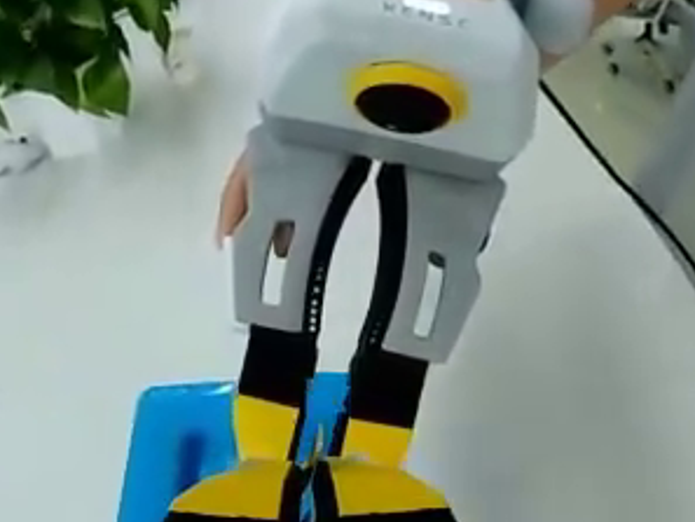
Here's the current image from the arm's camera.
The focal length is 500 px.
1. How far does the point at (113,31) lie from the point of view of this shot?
0.495 m
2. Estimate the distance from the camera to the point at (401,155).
0.141 m
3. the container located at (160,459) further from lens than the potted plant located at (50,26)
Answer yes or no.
no
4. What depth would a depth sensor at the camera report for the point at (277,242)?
0.154 m
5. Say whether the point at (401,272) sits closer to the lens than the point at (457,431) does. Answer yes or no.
yes
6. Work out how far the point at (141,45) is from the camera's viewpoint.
0.990 m
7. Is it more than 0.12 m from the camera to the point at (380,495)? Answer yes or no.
no
